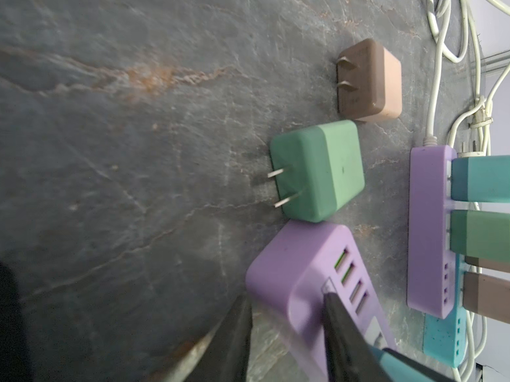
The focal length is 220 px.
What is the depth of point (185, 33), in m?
0.089
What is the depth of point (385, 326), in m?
0.133
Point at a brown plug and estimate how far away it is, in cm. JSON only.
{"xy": [369, 68], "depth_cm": 13.5}
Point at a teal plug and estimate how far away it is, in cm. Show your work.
Location: (482, 176)
Edges: (483, 201), (484, 156)
Size in the image = sqrt((484 - 483)^2 + (201 - 156)^2) = 45 px
Real size: about 4.0 cm
Depth = focal length * real size / size in the image = 220 * 4.0 / 45 = 19.6 cm
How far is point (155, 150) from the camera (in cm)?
8.2
